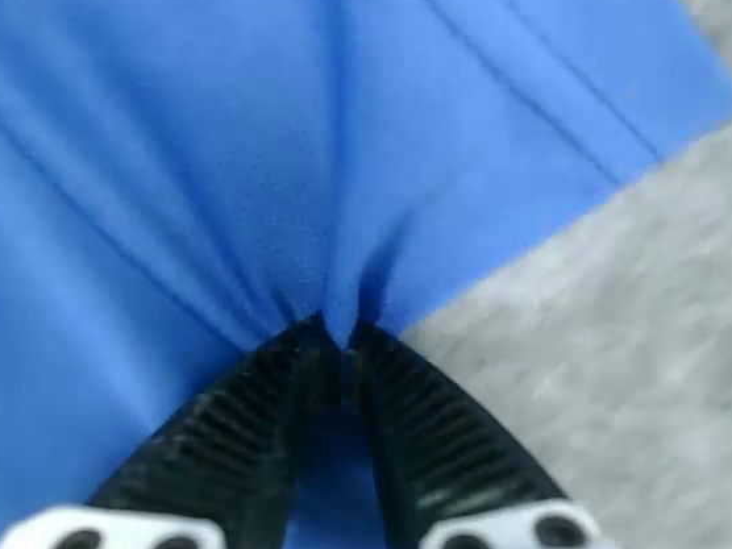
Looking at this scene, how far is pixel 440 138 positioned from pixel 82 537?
7.2cm

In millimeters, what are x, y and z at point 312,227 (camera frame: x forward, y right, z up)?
(103, -9, 8)

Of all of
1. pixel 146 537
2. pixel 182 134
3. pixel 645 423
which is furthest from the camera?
pixel 645 423

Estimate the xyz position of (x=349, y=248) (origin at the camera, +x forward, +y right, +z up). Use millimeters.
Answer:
(103, -3, 5)

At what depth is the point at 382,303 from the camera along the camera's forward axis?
0.354 ft

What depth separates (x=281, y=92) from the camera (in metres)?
0.089

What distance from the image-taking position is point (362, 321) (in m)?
0.112

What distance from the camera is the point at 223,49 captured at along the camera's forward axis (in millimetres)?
86

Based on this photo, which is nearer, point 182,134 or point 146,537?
point 146,537

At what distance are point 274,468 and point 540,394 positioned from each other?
5.4 cm

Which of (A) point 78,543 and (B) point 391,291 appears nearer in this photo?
(A) point 78,543

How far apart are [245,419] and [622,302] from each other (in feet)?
0.215

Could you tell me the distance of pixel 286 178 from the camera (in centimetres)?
9.8

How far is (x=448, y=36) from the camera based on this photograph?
0.267 ft

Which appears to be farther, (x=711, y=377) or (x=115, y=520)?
(x=711, y=377)

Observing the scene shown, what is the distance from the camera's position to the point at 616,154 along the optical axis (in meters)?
0.085

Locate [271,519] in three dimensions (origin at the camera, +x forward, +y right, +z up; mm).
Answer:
(93, -14, -37)

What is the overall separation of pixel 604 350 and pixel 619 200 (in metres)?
0.031

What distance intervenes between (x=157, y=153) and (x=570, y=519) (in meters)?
0.082

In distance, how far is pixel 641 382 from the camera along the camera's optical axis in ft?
0.364

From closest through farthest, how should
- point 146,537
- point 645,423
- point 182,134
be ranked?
point 146,537 → point 182,134 → point 645,423

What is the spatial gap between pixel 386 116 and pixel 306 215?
23 millimetres

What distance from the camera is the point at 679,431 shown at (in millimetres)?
118
